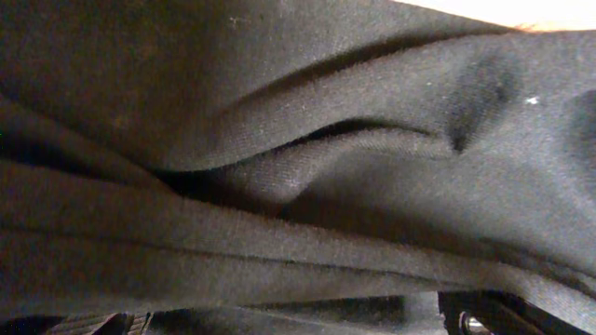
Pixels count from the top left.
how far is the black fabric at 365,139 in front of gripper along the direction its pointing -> approx. 0.015 metres
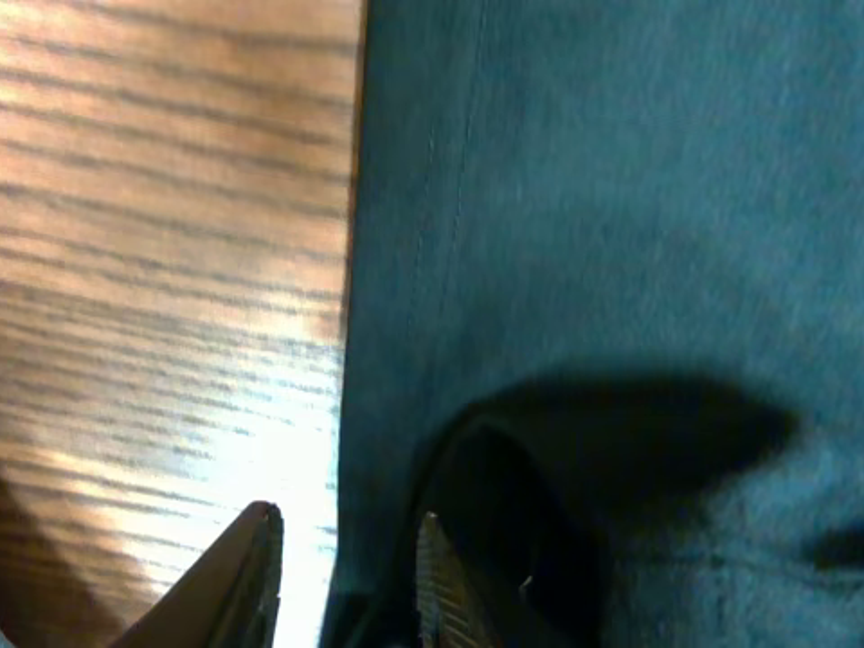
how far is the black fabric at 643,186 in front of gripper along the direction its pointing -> approx. 0.038 metres
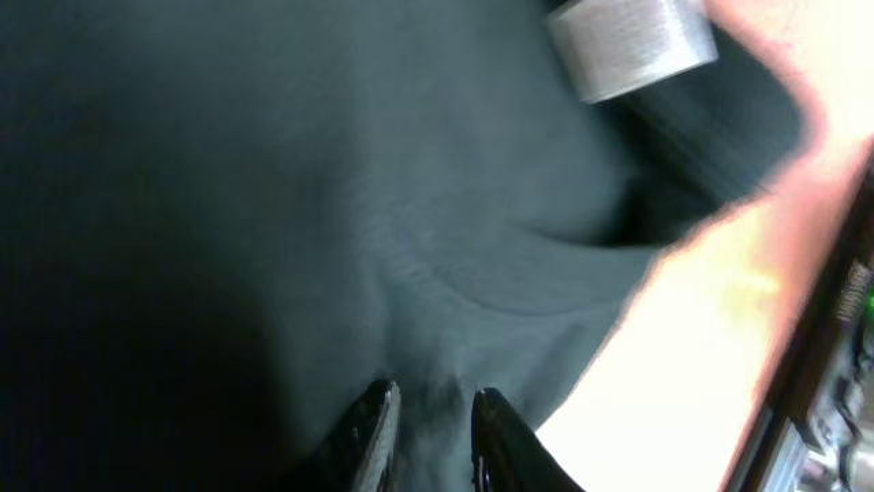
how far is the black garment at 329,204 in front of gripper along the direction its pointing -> approx. 0.032 metres
